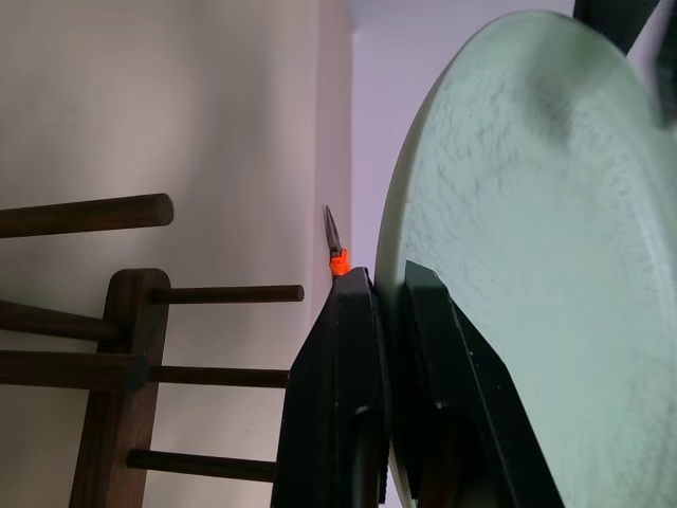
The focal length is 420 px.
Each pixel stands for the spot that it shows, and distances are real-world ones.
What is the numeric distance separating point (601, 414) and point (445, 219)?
104 millimetres

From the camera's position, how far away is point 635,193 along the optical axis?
0.186 meters

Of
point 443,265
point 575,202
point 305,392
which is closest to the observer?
point 305,392

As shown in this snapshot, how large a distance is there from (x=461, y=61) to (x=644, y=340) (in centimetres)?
14.9

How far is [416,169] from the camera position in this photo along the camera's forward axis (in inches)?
3.47

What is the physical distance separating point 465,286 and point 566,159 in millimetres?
84

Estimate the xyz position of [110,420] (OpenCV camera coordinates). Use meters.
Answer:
(-0.100, 0.075, 0.186)

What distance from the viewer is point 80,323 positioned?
0.178 meters

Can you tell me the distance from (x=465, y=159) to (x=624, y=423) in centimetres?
12.3

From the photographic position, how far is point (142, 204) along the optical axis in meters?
0.106

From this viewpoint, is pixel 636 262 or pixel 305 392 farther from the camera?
pixel 636 262

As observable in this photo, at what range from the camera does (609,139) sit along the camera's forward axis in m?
0.177

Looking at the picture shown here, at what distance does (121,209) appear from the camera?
10.7 cm

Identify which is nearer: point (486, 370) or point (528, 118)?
point (486, 370)

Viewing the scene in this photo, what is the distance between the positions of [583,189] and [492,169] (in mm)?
62

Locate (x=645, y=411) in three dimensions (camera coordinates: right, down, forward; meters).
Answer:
(0.126, 0.064, 0.167)

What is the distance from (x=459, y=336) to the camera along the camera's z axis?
0.070 m

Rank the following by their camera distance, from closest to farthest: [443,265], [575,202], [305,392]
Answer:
1. [305,392]
2. [443,265]
3. [575,202]

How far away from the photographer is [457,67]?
112 mm

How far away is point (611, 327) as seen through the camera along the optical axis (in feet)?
0.558

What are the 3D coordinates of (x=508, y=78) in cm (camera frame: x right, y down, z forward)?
(5.8, -5.8, 13.8)

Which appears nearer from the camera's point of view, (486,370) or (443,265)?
(486,370)

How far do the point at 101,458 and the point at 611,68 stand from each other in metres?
0.266
